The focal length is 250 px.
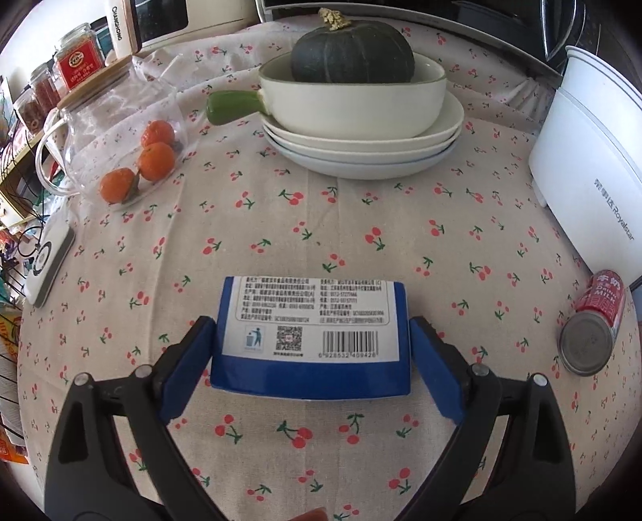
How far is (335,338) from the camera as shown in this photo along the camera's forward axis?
0.326ft

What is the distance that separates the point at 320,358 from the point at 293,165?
14.8 cm

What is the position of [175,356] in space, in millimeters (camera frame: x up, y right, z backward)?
(-38, -49, -75)

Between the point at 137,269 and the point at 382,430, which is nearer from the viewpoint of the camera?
the point at 382,430

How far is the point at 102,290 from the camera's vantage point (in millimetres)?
139

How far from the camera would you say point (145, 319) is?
0.13 meters

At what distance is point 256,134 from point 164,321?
0.18 meters

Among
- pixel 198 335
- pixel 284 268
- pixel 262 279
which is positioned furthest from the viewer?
pixel 284 268

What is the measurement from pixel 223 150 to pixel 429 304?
0.682 ft

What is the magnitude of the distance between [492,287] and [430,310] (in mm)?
51

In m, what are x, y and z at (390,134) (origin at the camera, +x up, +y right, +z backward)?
(0.073, 0.050, -0.136)

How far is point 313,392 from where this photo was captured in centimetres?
8.9

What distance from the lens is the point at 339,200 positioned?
0.558 ft

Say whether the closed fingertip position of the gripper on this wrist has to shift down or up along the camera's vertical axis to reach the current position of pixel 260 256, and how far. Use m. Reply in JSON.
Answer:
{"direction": "up", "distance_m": 0.033}

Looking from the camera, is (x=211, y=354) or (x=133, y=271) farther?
(x=133, y=271)

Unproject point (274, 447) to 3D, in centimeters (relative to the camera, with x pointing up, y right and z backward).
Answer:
(-9.7, -1.8, -9.4)

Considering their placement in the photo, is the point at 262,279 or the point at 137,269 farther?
the point at 137,269

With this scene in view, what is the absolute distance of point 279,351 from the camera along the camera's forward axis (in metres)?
0.10

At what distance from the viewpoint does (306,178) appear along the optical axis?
0.597 ft

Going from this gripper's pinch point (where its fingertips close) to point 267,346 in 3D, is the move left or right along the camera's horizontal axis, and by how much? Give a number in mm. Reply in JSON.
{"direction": "left", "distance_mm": 18}

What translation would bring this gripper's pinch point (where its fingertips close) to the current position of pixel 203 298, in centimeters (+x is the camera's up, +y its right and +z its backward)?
(0.7, -6.3, -0.5)

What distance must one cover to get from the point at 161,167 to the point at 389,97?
7.70 inches

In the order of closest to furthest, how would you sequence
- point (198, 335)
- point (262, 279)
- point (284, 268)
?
point (198, 335), point (262, 279), point (284, 268)

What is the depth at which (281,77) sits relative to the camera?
171mm

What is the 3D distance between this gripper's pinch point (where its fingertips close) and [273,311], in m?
0.03

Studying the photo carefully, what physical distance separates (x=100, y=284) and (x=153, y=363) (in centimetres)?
8.7

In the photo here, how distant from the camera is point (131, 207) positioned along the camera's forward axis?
18.1cm
